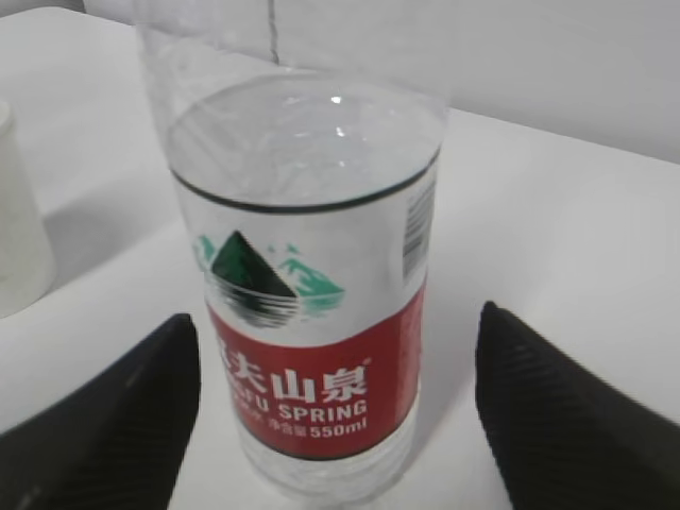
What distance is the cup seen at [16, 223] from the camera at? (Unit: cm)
around 25.3 cm

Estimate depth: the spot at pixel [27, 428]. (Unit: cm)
around 7.5 cm

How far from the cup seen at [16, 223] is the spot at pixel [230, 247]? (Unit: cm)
around 18.8 cm

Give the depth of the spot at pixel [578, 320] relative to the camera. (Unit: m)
around 0.234 m

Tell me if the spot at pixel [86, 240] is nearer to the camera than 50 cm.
yes

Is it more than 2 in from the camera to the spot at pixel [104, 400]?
yes

